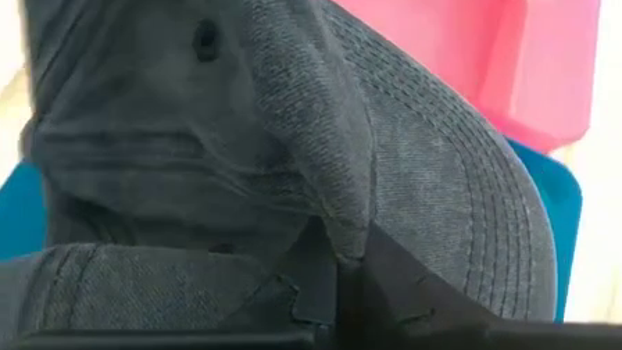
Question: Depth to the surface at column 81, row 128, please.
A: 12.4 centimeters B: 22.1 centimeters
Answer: A

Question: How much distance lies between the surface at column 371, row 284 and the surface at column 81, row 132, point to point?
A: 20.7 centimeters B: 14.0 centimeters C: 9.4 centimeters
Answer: C

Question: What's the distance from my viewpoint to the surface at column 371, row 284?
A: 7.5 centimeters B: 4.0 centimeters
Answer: A

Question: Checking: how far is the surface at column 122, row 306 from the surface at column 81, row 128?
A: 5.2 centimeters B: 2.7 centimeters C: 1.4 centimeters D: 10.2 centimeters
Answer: A

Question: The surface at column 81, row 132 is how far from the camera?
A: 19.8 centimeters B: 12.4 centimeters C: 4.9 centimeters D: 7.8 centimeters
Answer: B

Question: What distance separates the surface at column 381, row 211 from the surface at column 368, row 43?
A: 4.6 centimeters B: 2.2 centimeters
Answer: A

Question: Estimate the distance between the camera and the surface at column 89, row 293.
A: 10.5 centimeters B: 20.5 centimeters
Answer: A

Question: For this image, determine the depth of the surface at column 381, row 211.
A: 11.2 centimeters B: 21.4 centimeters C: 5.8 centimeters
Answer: A

